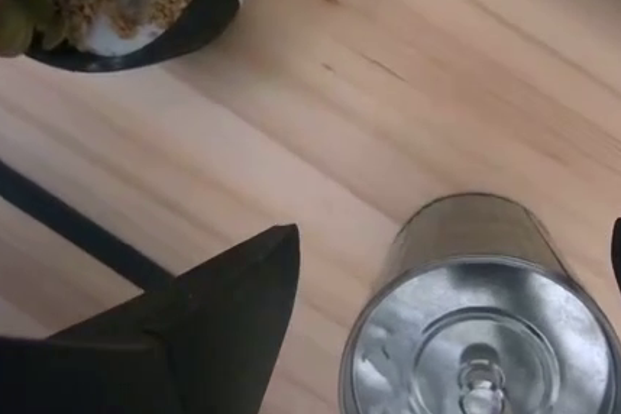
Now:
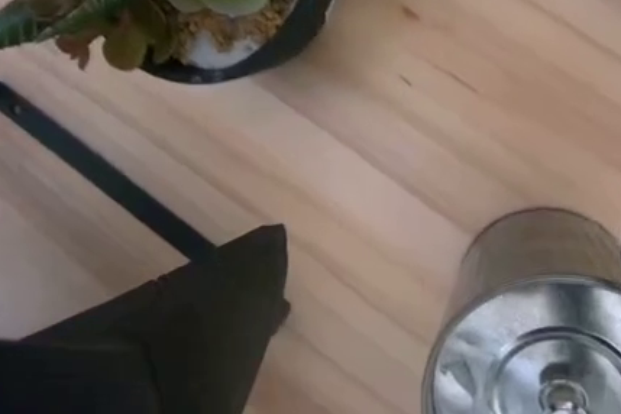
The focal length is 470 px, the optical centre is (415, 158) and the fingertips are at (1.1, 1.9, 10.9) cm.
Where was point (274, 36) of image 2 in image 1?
[178, 19]
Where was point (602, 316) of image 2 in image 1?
[526, 297]
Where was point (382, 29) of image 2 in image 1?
[302, 15]
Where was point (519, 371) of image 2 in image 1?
[439, 350]
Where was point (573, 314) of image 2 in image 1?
[496, 295]
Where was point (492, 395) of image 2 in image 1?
[411, 376]
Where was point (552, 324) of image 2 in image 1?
[474, 305]
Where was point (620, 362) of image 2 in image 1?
[538, 343]
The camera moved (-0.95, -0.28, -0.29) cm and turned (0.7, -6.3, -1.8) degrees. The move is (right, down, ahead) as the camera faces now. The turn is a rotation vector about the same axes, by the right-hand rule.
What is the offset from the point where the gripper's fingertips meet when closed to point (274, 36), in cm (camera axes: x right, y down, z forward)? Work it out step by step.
Match in image 1: (178, 19)
Lens distortion: small
With the camera's turn undone = (178, 19) rotated by (-0.7, 6.3, 1.8) degrees = (244, 25)
Disparity in x = 244 - 274 = -30 px
Pixels from centre = 244 - 415 = -171 px
Depth = (focal length × move right - pixels from centre × move ahead) / disparity = (470 × (-0.95) - (-171) × (-0.29)) / (-30) = (-446.5 - 49.59) / (-30) = -496.09 / (-30) = 16.5 cm
Right of the camera = (x - centre x) × depth / focal length = (274 - 415) × 16.5 / 470 = -5.0 cm
Down from the camera = (y - centre y) × depth / focal length = (36 - 158) × 16.5 / 470 = -4.3 cm
Offset = (right, down, depth) - fingertips = (-5.0, -4.3, 16.5) - (1.1, 1.9, 10.9) = (-6.1, -6.2, 5.6) cm
Would the fingertips close on that exact spot? no
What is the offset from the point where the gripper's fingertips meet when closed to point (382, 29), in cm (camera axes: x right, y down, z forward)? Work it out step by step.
Match in image 1: (302, 15)
Lens distortion: small
With the camera's turn undone = (302, 15) rotated by (-0.7, 6.3, 1.8) degrees = (360, 21)
Disparity in x = 360 - 382 = -22 px
Pixels from centre = 360 - 415 = -55 px
Depth = (focal length × move right - pixels from centre × move ahead) / disparity = (470 × (-0.95) - (-55) × (-0.29)) / (-22) = (-446.5 - 15.95) / (-22) = -462.45 / (-22) = 21.0 cm
Right of the camera = (x - centre x) × depth / focal length = (382 - 415) × 21.0 / 470 = -1.5 cm
Down from the camera = (y - centre y) × depth / focal length = (29 - 158) × 21.0 / 470 = -5.8 cm
Offset = (right, down, depth) - fingertips = (-1.5, -5.8, 21.0) - (1.1, 1.9, 10.9) = (-2.6, -7.7, 10.1) cm
Would the fingertips close on that exact spot? no
